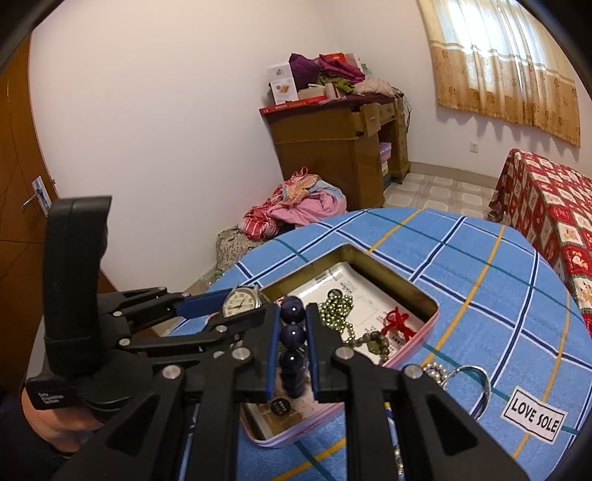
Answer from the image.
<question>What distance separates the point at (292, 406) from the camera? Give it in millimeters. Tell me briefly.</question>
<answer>Looking through the camera, the point at (292, 406) is about 174 millimetres away.</answer>
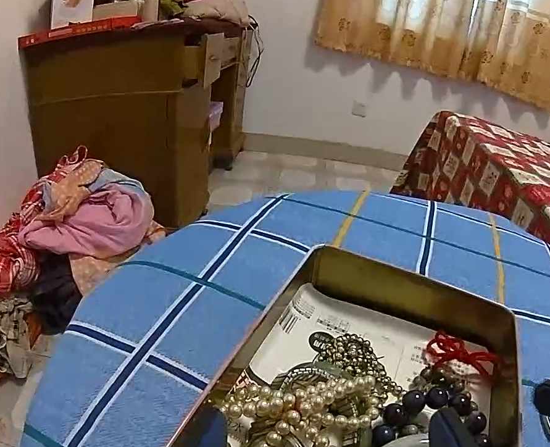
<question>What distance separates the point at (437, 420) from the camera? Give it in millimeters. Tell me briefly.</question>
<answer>Looking through the camera, the point at (437, 420) is about 92 millimetres away.</answer>
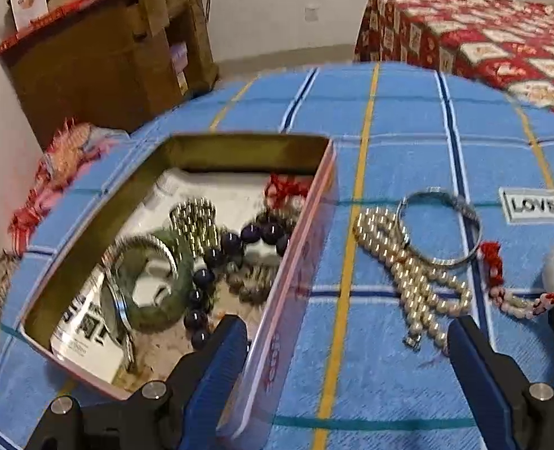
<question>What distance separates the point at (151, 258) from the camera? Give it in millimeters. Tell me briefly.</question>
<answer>Looking through the camera, the point at (151, 258) is about 232 millimetres away.</answer>
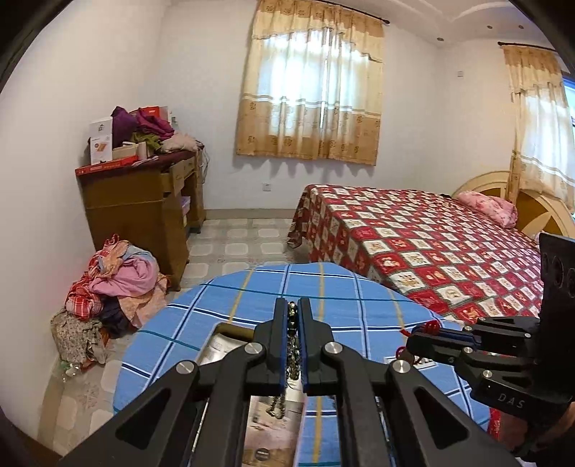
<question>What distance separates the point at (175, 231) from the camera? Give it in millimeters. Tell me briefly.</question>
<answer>Looking through the camera, the point at (175, 231) is about 1210 millimetres away.</answer>
